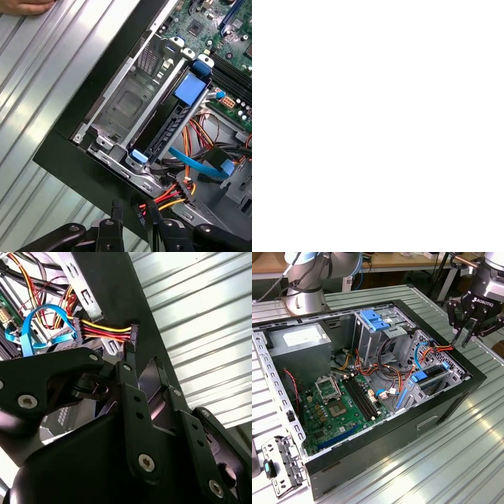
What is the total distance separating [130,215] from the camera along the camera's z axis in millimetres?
191

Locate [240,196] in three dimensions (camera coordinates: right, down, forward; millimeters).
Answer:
(166, 102, 301)

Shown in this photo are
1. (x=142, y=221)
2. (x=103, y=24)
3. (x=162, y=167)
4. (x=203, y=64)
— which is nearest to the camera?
(x=142, y=221)

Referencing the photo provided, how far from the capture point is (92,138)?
0.196 meters

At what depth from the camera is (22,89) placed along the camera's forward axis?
368 millimetres

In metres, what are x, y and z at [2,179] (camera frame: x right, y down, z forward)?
(-0.226, 0.099, 0.370)

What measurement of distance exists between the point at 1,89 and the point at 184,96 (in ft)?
1.080

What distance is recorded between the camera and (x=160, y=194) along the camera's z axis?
195 mm

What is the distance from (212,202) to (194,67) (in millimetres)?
256

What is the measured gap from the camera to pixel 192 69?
0.208m

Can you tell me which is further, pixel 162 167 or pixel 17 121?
pixel 17 121

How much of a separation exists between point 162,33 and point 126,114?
147 millimetres

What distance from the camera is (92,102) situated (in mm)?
191

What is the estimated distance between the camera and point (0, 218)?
0.369 meters

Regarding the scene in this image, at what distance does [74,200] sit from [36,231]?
0.299 feet

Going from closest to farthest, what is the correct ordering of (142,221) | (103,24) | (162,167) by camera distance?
1. (142,221)
2. (162,167)
3. (103,24)

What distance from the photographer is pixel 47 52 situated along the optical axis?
0.367 m

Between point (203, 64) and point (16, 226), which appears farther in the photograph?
point (16, 226)

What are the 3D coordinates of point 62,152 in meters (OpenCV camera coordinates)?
(-0.059, 0.025, 0.191)

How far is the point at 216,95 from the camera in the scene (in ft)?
0.970

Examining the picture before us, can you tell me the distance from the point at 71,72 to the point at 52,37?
0.072 meters
